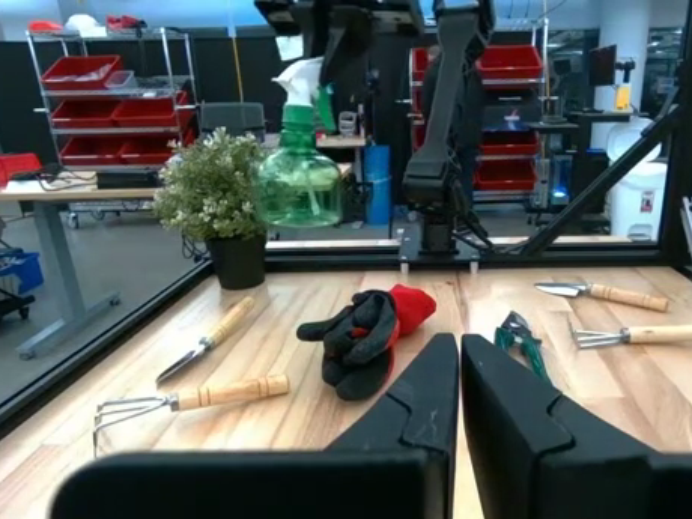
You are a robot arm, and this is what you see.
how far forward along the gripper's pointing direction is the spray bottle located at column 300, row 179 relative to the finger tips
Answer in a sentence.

Projected onto the approach axis, the distance from the fingertips to the spray bottle located at column 300, row 179 comes to 36.7 centimetres.

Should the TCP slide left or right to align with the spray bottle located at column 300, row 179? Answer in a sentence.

In this image, the spray bottle located at column 300, row 179 sits on the gripper's left.

